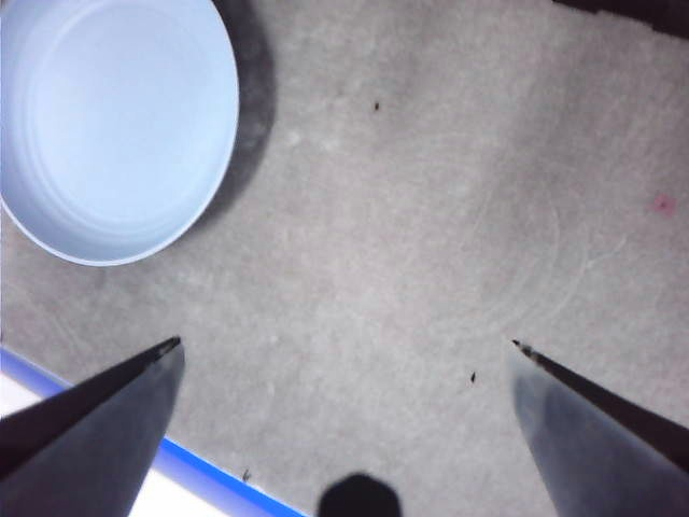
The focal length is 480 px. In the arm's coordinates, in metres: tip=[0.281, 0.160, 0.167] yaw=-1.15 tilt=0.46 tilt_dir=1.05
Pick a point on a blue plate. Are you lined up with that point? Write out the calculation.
Blue plate: at (112, 119)
Going straight down, the gripper lands at: (424, 303)
Offset right in the image ≈ -0.211 m
Offset up in the image ≈ 0.116 m
Image right, in the arm's axes = (cos(yaw), sin(yaw)) = (cos(-1.15), sin(-1.15)) = (0.408, -0.913)
Image up, in the arm's axes = (-sin(yaw), cos(yaw)) = (0.913, 0.408)
Move = offset right × image right + offset up × image up = -0.211 × (0.408, -0.913) + 0.116 × (0.913, 0.408) = (0.020, 0.240) m
Goal = tip + move = (0.281, 0.160) + (0.020, 0.240) = (0.301, 0.400) m
Distance to move = √(0.020² + 0.240²) = 0.241 m
Lined up (within 0.02 m)? 0.241 ≥ 0.02, so no
